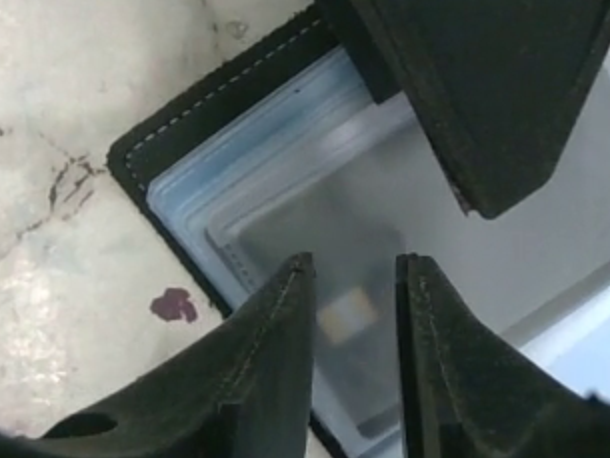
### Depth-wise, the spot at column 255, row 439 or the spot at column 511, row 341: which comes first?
the spot at column 255, row 439

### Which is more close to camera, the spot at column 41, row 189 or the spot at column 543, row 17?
the spot at column 543, row 17

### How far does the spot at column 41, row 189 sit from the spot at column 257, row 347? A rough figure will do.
about 9 cm

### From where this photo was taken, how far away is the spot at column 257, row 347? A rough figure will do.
about 10 cm

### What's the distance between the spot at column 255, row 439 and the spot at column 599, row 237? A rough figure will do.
about 11 cm

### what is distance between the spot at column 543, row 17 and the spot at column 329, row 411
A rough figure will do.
about 10 cm

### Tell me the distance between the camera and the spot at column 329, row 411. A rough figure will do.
about 16 cm

